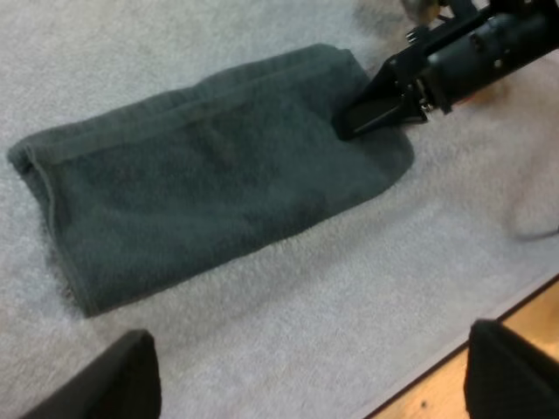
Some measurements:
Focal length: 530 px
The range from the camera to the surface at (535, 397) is 0.078 m.
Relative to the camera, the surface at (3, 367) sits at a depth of 0.342 m.
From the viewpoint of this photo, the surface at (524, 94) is 0.568 m away.
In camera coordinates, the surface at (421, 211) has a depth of 0.484 m.
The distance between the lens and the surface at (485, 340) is 0.091 m.
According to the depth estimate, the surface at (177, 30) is 0.445 m from the camera.
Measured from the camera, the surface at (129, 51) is 0.425 m away.
